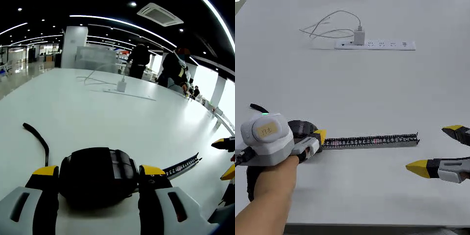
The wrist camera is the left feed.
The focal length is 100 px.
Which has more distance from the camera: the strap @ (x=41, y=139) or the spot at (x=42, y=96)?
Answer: the spot at (x=42, y=96)
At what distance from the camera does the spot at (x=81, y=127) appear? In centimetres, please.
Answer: 22.8 centimetres
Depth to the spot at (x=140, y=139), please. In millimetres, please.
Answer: 245 millimetres
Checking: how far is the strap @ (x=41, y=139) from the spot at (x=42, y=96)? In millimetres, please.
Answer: 226 millimetres
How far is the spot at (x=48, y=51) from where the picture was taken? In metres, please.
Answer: 3.891 metres
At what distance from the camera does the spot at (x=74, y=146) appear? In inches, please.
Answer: 7.0 inches
